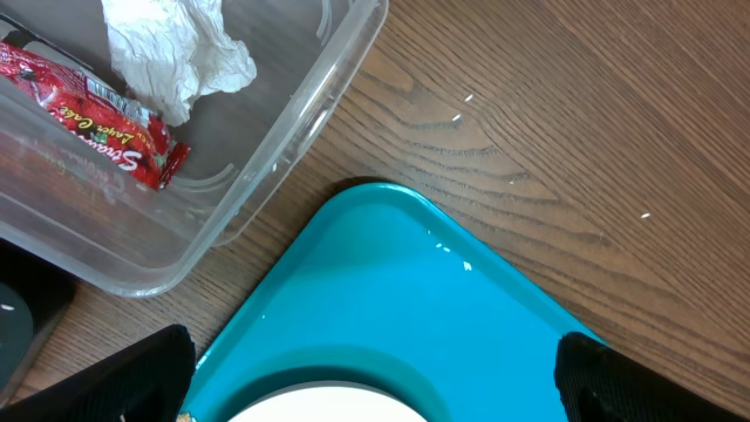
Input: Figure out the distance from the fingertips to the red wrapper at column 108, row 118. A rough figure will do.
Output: around 18 cm
